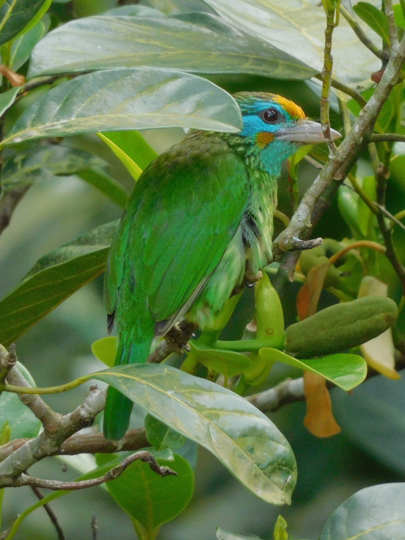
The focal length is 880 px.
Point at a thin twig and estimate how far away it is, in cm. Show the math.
Position in the image: (94, 481)
Opposite edges: (10, 486), (175, 471)
Span in the image = sqrt((175 - 10)^2 + (486 - 471)^2) = 166 px
Real span: about 7.0 cm
Depth = focal length * real span / span in the image = 880 * 7.0 / 166 = 37.1 cm
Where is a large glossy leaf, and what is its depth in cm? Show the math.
Position in the image: (162, 47)
Opposite edges: (39, 43), (315, 71)
Span in the image = sqrt((315 - 39)^2 + (71 - 43)^2) = 277 px
Real span: about 13.6 cm
Depth = focal length * real span / span in the image = 880 * 13.6 / 277 = 43.2 cm
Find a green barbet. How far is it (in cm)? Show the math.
Position in the image: (198, 230)
Opposite edges: (103, 427), (281, 97)
Span in the image = sqrt((281 - 103)^2 + (427 - 97)^2) = 375 px
Real span: about 20.9 cm
Depth = focal length * real span / span in the image = 880 * 20.9 / 375 = 49.0 cm
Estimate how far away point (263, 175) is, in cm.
52.2
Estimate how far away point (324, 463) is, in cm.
61.0
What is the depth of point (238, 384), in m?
0.452
